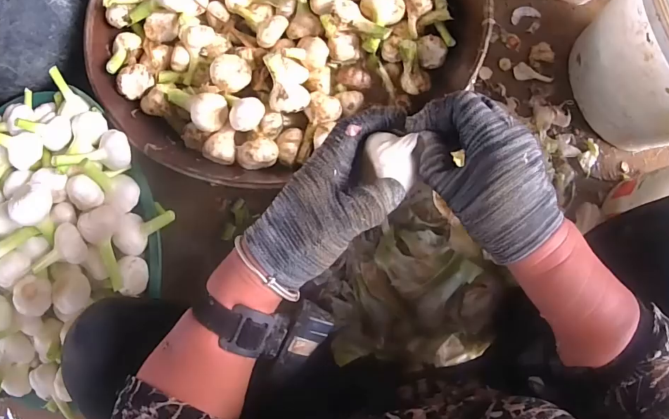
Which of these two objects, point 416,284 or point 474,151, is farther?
point 416,284

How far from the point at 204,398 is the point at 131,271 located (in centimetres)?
33.3

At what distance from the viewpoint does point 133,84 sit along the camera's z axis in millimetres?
593

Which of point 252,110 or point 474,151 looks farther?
point 252,110

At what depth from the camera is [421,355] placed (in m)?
0.619

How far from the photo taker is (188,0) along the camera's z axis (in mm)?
586

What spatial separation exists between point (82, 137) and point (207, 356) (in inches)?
16.52

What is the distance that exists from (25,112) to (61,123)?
0.079m

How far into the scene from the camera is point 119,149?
21.43 inches

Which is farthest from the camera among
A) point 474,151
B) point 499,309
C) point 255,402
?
point 499,309

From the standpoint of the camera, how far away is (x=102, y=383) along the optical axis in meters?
0.323

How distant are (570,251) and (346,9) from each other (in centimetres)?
45.7

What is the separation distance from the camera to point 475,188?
0.277 m

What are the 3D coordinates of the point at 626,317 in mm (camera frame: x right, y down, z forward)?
(224, 76, 266)

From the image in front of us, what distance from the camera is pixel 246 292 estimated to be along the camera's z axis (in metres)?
0.290

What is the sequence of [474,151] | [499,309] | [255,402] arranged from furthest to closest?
1. [499,309]
2. [255,402]
3. [474,151]

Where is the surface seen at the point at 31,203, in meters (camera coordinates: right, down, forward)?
(-0.381, -0.013, 0.451)

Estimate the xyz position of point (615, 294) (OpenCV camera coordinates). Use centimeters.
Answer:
(21.3, 5.9, 27.1)

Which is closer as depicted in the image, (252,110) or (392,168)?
(392,168)

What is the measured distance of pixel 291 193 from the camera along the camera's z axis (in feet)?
0.967

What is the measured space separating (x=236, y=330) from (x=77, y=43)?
681 mm

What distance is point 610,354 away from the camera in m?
0.264

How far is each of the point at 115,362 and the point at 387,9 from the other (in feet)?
1.891
